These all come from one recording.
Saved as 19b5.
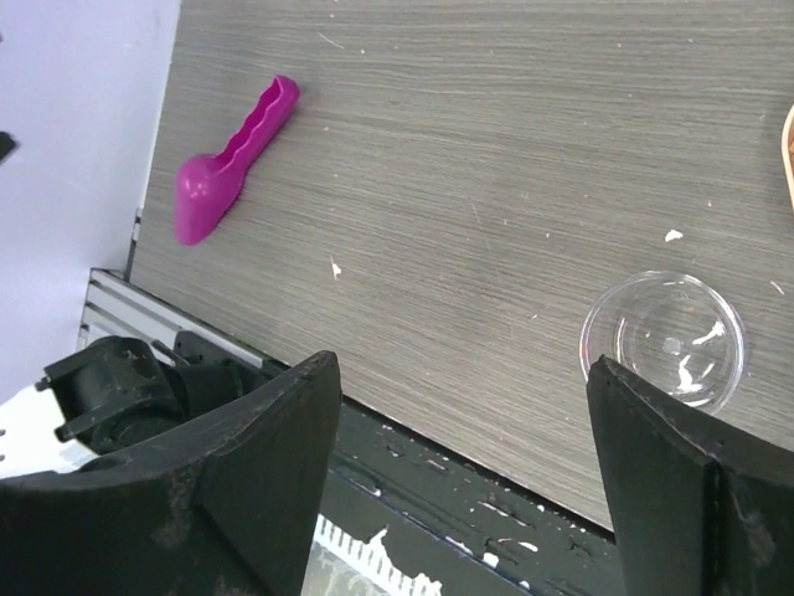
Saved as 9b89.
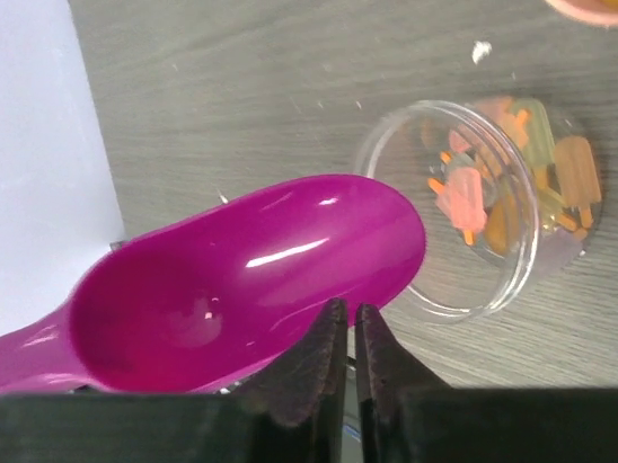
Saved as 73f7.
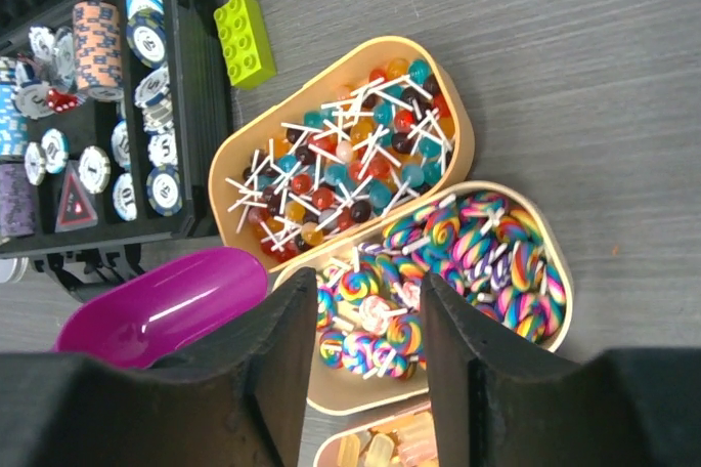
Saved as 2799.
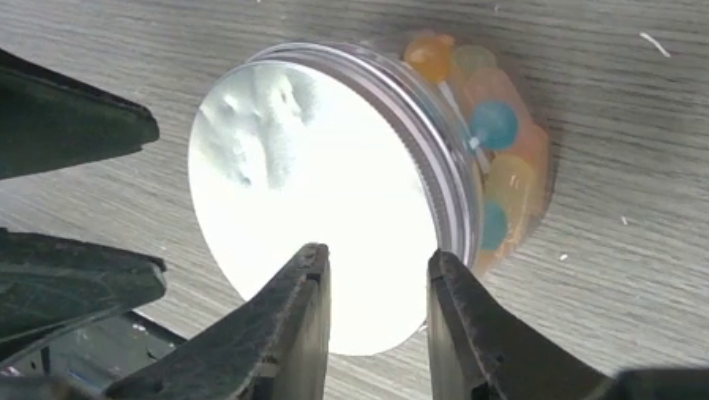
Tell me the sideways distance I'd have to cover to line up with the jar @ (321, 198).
Left by 14 millimeters.
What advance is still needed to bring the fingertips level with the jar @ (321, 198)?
About 24 millimeters.
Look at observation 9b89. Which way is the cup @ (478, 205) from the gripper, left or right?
Right.
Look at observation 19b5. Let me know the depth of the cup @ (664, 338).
About 332 millimeters.
